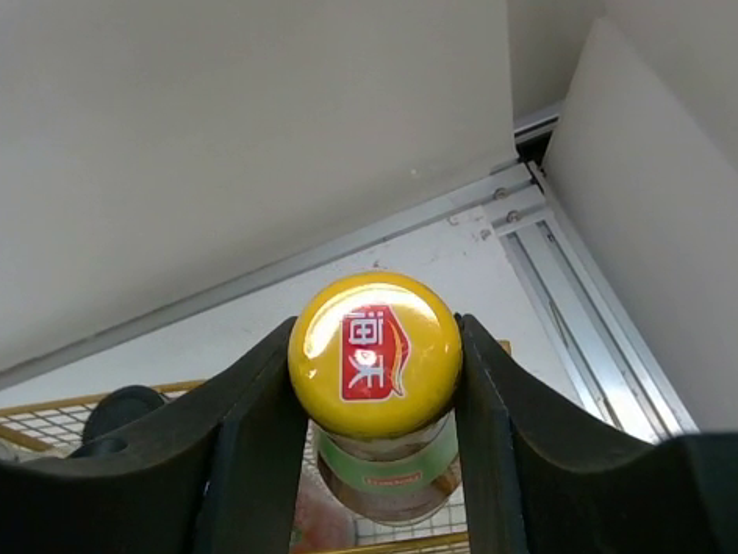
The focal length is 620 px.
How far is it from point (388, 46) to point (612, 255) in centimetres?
25.9

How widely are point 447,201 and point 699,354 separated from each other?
0.852 feet

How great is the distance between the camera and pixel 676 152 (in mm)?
402

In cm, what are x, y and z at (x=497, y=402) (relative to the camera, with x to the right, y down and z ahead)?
(1.9, 1.8, 9.0)

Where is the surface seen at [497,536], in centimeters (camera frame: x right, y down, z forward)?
(1.5, 3.0, 7.3)

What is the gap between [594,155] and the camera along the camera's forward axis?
518 mm

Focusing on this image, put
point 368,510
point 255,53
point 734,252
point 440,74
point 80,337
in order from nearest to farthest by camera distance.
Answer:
point 368,510, point 734,252, point 255,53, point 440,74, point 80,337

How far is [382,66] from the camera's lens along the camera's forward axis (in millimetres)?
463

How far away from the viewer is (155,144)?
461 millimetres

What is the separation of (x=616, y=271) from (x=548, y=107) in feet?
0.570

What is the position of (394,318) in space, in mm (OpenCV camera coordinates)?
(5, 8, 119)

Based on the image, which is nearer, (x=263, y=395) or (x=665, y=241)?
(x=263, y=395)

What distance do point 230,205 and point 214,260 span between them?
71mm

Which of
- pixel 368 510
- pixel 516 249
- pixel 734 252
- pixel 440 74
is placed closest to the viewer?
pixel 368 510

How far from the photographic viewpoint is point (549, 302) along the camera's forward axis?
1.743ft

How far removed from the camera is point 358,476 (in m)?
0.139

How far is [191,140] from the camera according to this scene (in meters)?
0.467

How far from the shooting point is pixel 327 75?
1.495 feet

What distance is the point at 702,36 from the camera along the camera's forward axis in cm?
33.5

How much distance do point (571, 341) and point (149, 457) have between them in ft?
1.562

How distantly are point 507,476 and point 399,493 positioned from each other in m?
0.084

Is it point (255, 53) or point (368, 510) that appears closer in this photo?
point (368, 510)

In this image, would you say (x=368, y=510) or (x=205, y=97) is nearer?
(x=368, y=510)
